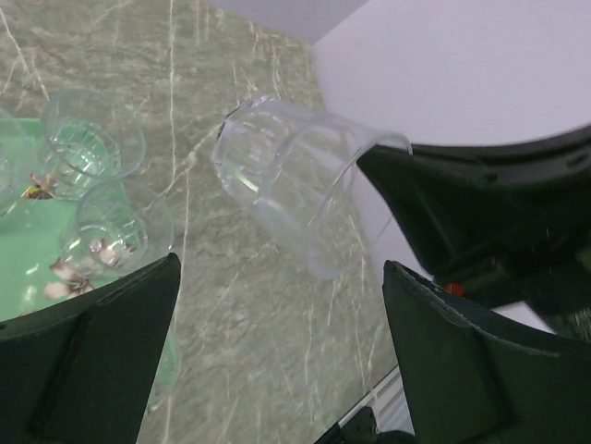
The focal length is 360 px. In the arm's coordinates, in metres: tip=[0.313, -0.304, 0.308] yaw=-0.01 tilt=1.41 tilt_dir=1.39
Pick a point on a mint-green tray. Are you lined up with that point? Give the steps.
Mint-green tray: at (33, 279)
Going straight down, the gripper lands at: (61, 336)
Offset right in the picture ≈ -0.036 m
Offset up in the picture ≈ 0.045 m
Picture right, in the arm's axes = (cos(yaw), sin(yaw)) = (cos(-0.01), sin(-0.01)) = (1.000, -0.010)
Picture up, in the arm's axes = (-sin(yaw), cos(yaw)) = (0.010, 1.000)
Move = offset right × picture right + offset up × picture up = -0.036 × (1.000, -0.010) + 0.045 × (0.010, 1.000) = (-0.036, 0.045) m
Target = tip + move = (0.313, -0.304) + (-0.036, 0.045) = (0.277, -0.259) m
Length of the move = √((-0.036)² + 0.045²) = 0.058 m
Lined up (within 0.02 m)? 0.058 ≥ 0.02, so no
